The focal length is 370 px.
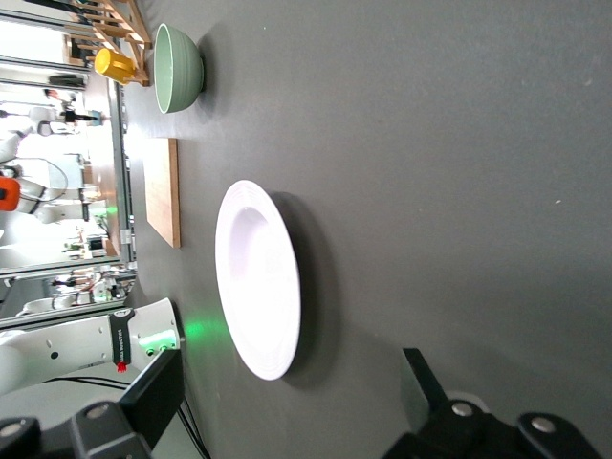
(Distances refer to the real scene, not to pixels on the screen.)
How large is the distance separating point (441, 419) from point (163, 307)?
3.018 feet

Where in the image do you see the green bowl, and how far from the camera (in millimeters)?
(178, 66), 537 millimeters

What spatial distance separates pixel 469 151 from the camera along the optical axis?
0.213 m

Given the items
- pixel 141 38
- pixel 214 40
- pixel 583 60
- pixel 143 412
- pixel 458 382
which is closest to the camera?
pixel 143 412

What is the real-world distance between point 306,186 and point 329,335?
0.144 m

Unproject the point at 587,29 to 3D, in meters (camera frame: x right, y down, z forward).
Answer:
(0.122, -0.088, 0.161)

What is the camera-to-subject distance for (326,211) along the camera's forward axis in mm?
337

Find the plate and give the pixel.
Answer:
(256, 278)

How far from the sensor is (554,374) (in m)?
0.184

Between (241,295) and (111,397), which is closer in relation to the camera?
(241,295)

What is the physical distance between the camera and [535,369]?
192mm

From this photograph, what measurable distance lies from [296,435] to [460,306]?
0.957ft

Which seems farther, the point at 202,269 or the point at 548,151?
the point at 202,269

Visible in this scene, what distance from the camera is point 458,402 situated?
107 millimetres

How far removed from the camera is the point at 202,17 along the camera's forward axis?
57.1cm

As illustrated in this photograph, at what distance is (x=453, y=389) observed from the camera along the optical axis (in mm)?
236

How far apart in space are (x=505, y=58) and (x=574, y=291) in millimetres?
122

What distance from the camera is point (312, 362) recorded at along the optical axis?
15.04 inches

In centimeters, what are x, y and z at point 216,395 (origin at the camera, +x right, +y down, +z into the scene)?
(-17.2, 30.6, 68.5)
